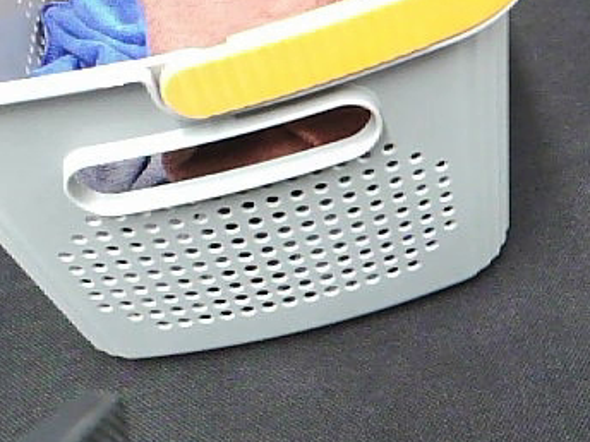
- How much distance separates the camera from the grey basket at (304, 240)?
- 37.8 centimeters
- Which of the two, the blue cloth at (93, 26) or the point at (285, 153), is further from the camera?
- the blue cloth at (93, 26)
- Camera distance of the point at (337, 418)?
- 40.1 centimeters
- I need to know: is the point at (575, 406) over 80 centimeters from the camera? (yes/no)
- no
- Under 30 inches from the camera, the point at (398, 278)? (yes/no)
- yes
